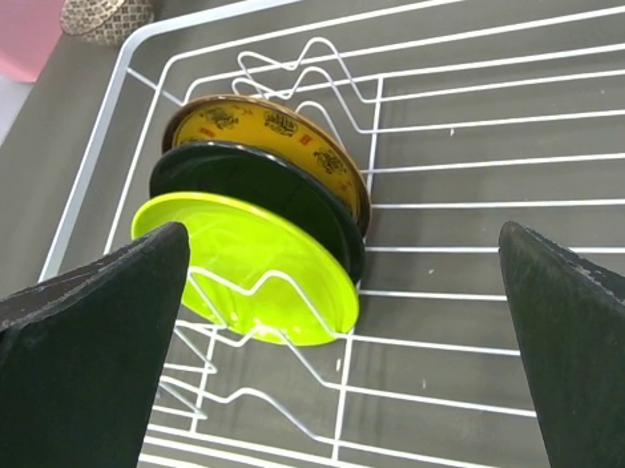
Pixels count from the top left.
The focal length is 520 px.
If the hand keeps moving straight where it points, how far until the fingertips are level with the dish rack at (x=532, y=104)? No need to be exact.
about 8 inches
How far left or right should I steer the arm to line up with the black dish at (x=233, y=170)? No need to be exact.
left 3 inches
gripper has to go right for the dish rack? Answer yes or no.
yes
